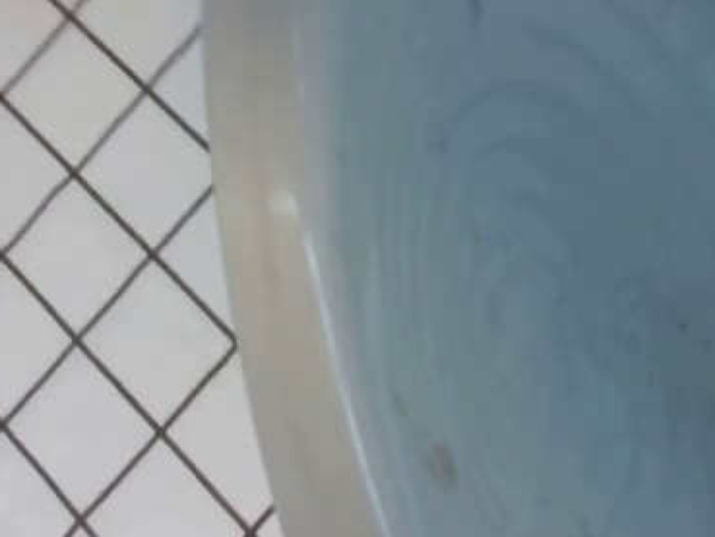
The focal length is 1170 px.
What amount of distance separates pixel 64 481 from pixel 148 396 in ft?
0.147

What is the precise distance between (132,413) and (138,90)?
0.126 metres

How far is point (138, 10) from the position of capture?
47.3 cm

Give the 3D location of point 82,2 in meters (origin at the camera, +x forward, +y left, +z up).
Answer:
(0.484, 0.109, 0.105)

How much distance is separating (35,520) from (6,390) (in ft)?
0.171

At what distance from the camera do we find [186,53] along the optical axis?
46.0cm

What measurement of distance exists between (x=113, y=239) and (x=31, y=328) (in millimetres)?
47

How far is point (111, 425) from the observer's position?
432mm

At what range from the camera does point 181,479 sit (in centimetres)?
41.6

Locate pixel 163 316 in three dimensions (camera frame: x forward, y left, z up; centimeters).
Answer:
(43.6, 7.1, -1.8)

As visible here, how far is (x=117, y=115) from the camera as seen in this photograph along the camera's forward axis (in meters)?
0.465

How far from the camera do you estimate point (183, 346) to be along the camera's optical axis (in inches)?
16.91

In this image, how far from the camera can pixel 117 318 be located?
44.3cm

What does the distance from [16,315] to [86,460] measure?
0.221 feet

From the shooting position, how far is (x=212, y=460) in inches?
16.28

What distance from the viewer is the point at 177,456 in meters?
0.419

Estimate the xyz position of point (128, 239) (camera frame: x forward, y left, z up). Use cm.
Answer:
(45.0, 8.6, 1.1)
